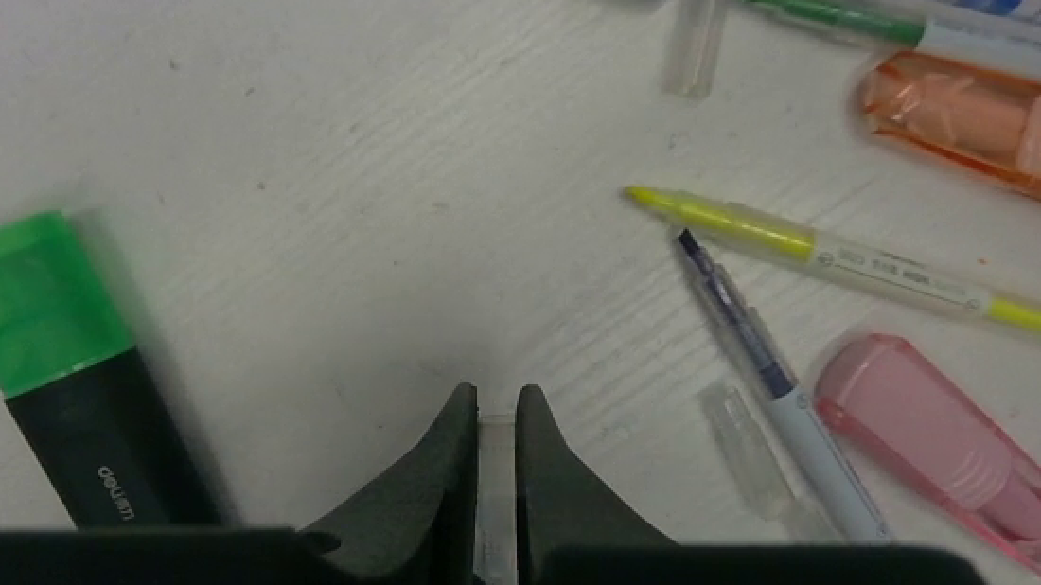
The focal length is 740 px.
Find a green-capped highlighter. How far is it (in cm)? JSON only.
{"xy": [50, 330], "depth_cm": 14.6}
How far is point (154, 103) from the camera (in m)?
0.16
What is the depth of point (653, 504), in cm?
18.1
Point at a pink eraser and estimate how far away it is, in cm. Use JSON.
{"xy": [882, 396], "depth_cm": 17.3}
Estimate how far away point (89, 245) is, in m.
0.16
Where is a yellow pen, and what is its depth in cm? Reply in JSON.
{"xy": [848, 264], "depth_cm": 17.4}
